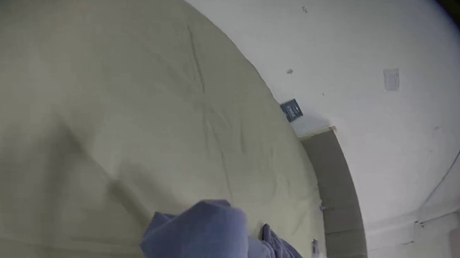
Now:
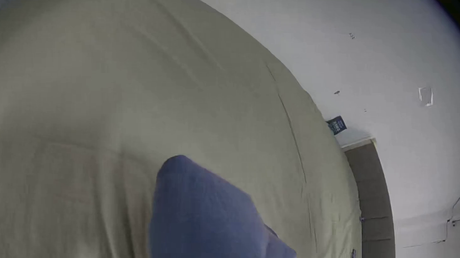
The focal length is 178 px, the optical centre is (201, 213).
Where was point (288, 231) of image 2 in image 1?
[128, 110]
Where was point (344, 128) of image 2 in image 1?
[300, 114]
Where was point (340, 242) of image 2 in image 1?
[289, 215]
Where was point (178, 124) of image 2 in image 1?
out of view
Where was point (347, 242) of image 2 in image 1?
[302, 223]
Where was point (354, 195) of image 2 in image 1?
[311, 181]
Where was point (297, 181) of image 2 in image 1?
[182, 81]
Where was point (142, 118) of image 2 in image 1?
out of view
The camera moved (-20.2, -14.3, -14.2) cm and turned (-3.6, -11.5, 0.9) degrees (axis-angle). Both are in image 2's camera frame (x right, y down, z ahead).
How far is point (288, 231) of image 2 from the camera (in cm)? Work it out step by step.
Match in image 1: (128, 110)
Lens distortion: too large to triangulate
Depth by eye ≈ 29.5 cm
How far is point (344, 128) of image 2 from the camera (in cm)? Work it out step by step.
Match in image 1: (300, 114)
Lens distortion: too large to triangulate
Depth by eye ≈ 99.9 cm
